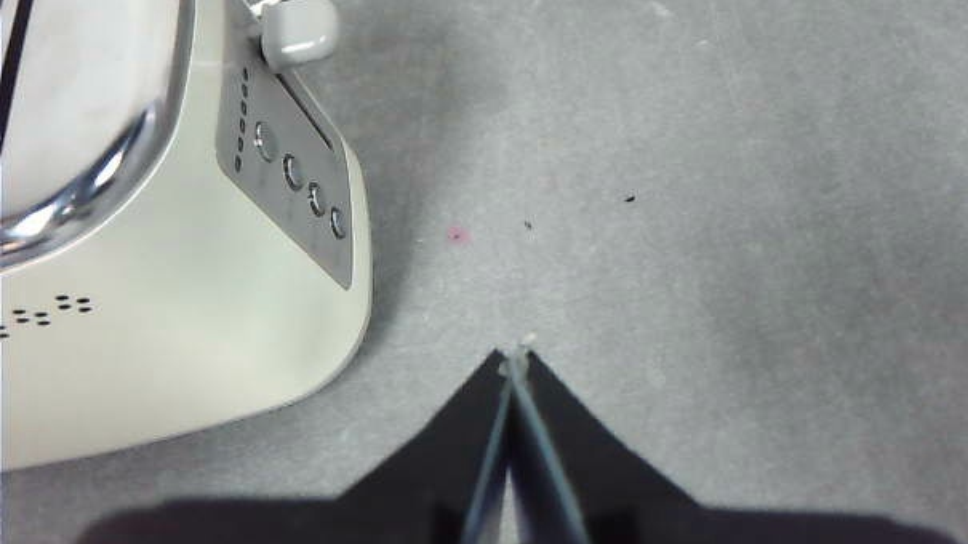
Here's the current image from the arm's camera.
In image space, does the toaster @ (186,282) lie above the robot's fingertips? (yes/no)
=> Yes
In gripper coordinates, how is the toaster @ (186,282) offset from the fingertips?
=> 107 mm to the left, then 27 mm down, then 92 mm forward
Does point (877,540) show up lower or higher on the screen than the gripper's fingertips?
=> Lower
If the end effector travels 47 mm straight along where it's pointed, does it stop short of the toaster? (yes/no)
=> Yes
